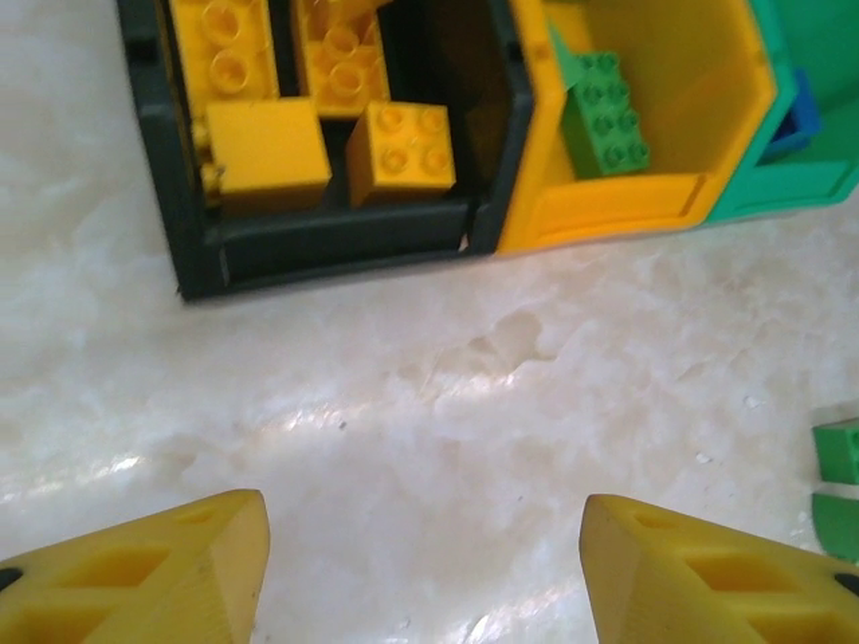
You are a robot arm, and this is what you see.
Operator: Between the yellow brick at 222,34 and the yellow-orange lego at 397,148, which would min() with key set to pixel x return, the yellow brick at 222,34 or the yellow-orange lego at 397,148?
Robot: the yellow brick
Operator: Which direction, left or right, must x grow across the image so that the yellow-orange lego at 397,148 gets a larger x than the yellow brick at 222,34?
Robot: right
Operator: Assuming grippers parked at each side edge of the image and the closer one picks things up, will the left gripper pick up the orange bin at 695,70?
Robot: no
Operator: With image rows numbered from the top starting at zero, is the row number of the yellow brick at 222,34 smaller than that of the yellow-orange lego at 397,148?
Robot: yes
